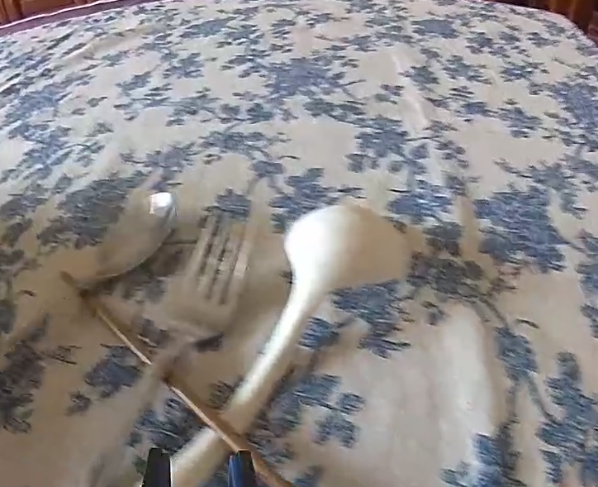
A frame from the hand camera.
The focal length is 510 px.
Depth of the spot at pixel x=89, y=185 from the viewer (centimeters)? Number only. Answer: 28.4
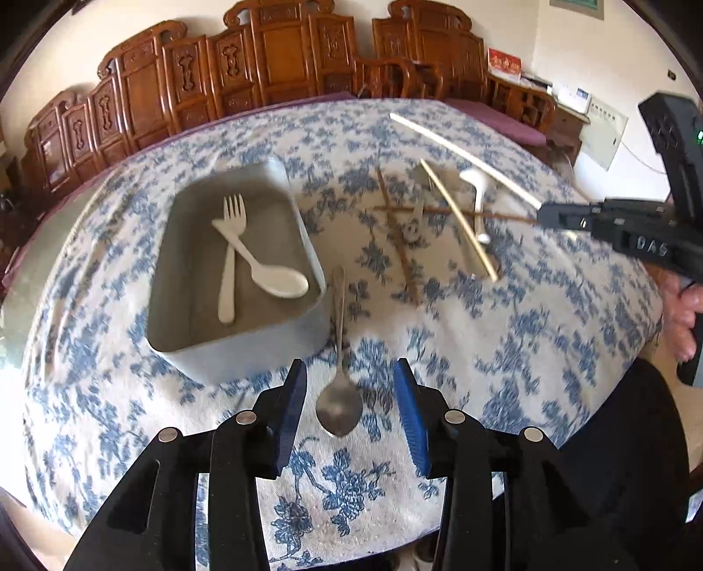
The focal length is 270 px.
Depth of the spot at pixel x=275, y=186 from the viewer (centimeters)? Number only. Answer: 27.2
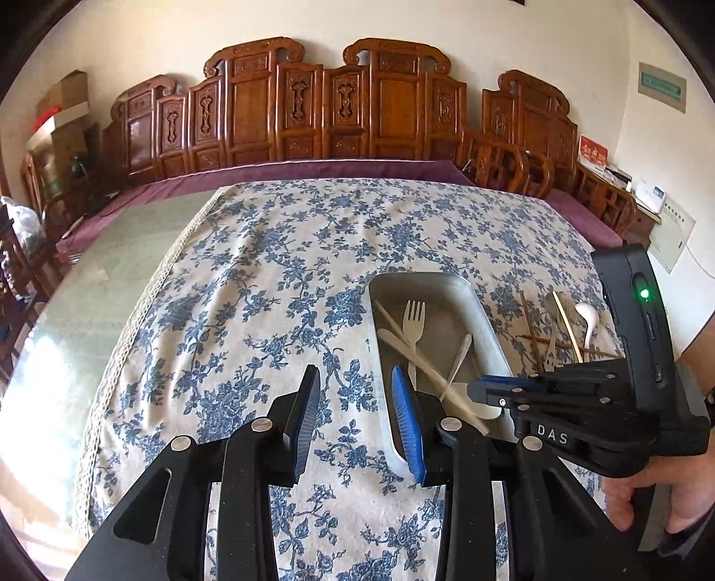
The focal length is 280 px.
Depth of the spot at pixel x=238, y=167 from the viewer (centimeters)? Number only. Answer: 110.1
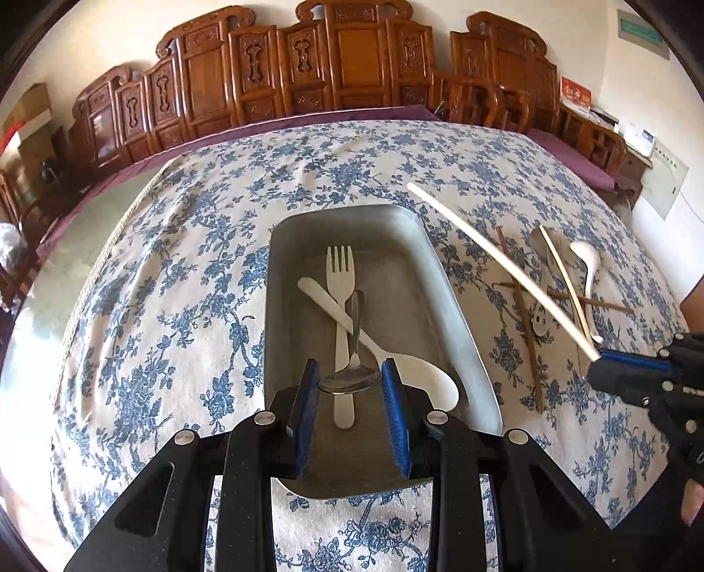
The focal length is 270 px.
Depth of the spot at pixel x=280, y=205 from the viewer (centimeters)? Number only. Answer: 32.3
